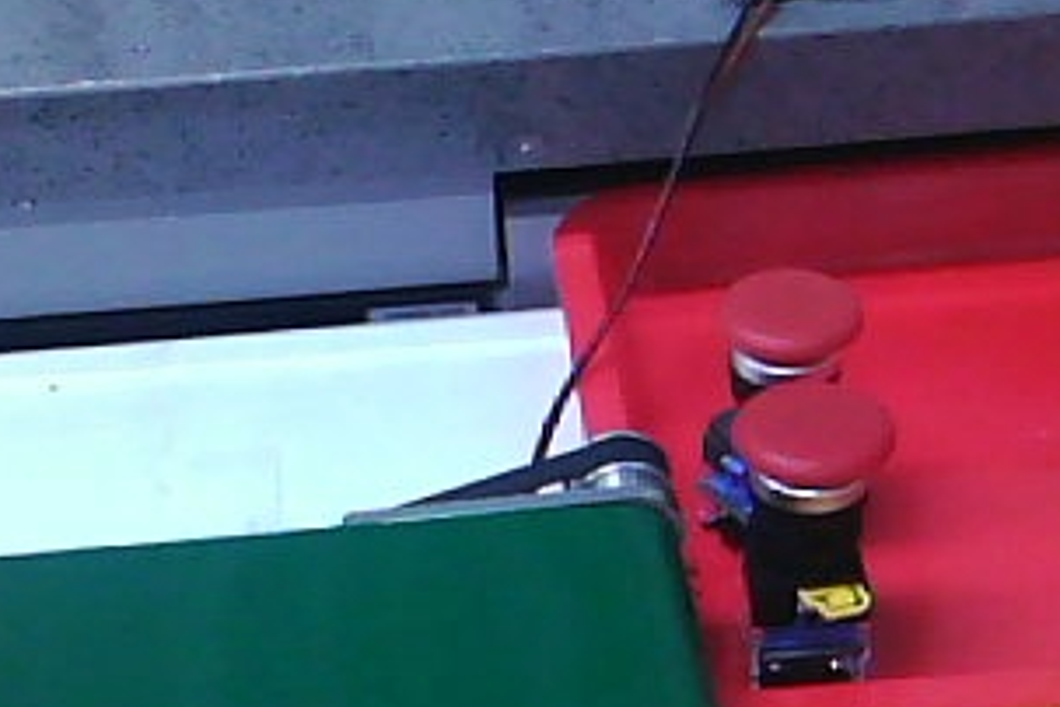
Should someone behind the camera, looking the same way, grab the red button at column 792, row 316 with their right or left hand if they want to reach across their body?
left

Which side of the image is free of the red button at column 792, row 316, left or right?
left

